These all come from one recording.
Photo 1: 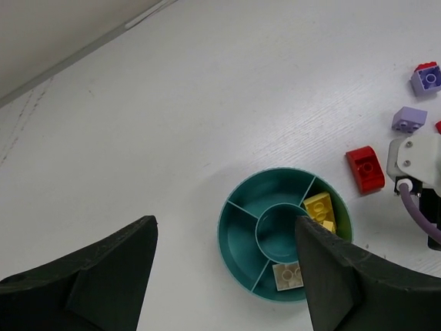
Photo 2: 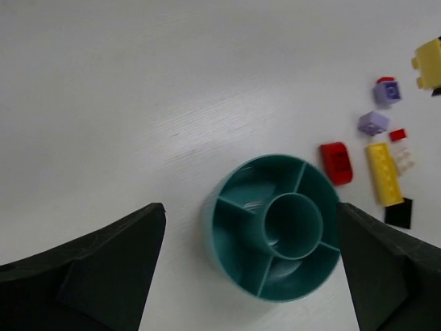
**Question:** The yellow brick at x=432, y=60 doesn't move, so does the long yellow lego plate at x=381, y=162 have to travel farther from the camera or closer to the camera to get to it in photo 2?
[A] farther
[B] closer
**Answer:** B

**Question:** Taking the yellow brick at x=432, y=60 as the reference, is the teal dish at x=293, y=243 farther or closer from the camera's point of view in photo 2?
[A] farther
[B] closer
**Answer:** A

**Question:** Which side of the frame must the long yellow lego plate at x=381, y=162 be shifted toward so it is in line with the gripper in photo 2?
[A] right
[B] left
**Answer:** B

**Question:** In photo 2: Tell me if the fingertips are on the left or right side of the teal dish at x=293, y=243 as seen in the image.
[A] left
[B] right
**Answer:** A

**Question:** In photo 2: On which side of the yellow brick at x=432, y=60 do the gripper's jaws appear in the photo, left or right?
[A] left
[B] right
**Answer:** A

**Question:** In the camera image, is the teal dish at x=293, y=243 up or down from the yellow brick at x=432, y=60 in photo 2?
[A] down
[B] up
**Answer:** A

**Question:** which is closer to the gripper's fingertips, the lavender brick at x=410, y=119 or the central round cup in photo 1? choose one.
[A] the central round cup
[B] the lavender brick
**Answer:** A

